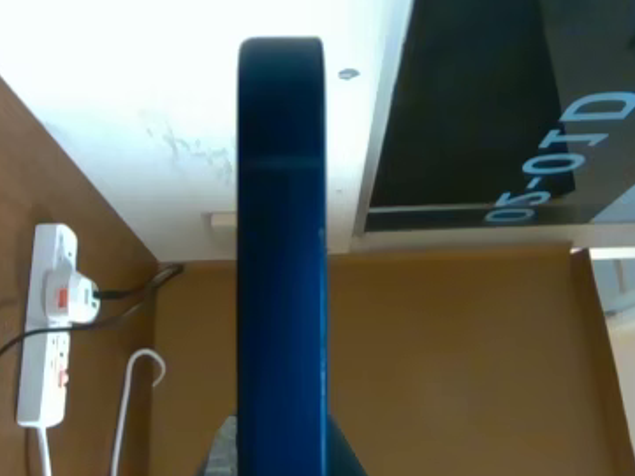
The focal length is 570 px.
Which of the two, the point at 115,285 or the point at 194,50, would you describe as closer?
the point at 194,50

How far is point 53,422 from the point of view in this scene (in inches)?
21.95

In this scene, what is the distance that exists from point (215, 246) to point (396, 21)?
0.595 meters

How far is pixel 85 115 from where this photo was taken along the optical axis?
1.962 feet

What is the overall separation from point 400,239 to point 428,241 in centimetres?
5.3

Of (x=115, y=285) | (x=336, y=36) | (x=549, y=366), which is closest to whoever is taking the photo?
(x=336, y=36)

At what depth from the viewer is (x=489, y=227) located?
1.080 meters

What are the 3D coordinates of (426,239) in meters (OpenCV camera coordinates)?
(0.200, 0.003, 1.075)

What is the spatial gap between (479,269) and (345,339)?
0.907ft

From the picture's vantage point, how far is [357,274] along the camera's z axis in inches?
41.37

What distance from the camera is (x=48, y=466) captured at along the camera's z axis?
1.833 ft

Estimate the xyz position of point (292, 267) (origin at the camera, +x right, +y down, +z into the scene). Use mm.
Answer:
(-3, 4, 68)

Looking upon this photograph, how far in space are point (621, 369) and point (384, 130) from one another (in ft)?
5.986

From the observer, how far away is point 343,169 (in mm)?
754

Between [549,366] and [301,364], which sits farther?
[549,366]

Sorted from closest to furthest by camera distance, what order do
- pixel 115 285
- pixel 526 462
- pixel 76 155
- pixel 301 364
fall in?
1. pixel 301 364
2. pixel 76 155
3. pixel 115 285
4. pixel 526 462

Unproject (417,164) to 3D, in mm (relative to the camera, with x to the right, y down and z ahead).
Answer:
(143, -106, 833)

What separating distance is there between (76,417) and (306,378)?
2.278 ft

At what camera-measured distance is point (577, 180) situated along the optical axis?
91.4 cm

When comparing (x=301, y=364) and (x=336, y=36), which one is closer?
(x=301, y=364)

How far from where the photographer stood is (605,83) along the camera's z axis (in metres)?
0.667

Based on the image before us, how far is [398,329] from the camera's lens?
101.0 centimetres

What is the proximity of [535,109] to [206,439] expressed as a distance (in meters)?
0.724
